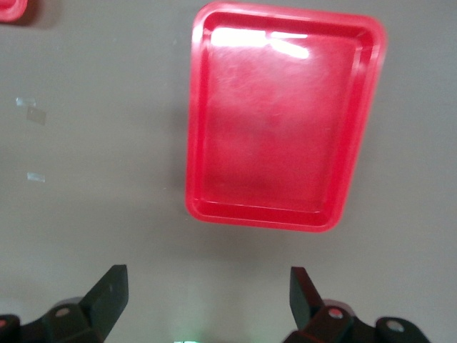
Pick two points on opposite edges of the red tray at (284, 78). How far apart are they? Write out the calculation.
Real size ≈ 26.3 cm
Edge pixels: (190, 109), (364, 125)
Apparent size = √((364 - 190)² + (125 - 109)²) = 175 px
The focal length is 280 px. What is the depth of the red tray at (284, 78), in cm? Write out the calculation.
Distance from the camera = focal length × real size / apparent size = 280 × 26.3 / 175 = 42.1 cm
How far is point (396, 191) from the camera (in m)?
0.476
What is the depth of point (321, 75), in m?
0.416
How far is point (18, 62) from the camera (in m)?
0.426
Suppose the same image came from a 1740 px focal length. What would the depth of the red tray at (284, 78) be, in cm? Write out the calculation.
Distance from the camera = focal length × real size / apparent size = 1740 × 26.3 / 175 = 261.5 cm
